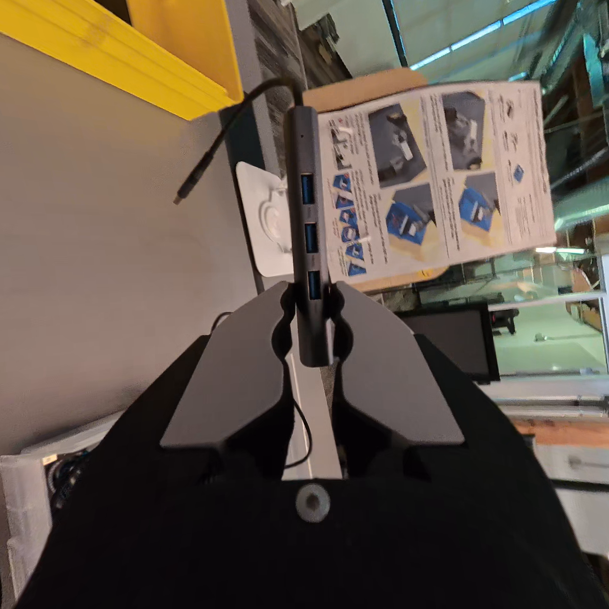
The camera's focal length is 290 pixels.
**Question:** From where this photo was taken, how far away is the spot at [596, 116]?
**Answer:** 3400 mm.

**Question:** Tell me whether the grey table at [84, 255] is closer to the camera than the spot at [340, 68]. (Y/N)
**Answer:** Y.

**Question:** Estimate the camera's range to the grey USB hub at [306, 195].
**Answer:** 118 mm.

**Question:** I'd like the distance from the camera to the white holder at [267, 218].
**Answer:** 595 mm.

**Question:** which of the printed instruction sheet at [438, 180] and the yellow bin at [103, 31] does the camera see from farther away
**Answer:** The printed instruction sheet.

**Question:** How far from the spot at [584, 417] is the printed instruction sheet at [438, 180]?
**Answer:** 3027 mm.

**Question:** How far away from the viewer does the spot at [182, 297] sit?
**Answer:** 409 mm.

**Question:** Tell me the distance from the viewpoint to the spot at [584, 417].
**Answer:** 2308 mm.

